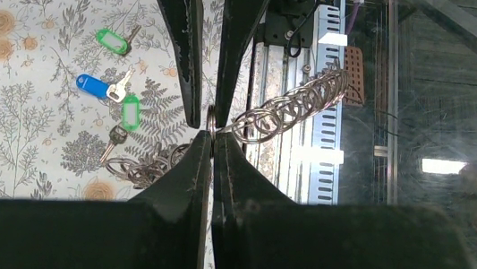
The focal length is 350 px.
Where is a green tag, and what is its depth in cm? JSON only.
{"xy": [106, 38], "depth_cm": 49.7}
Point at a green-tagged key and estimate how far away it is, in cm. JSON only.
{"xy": [131, 105], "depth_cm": 47.7}
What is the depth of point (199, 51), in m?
0.128
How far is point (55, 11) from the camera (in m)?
0.506
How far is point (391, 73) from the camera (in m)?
1.071
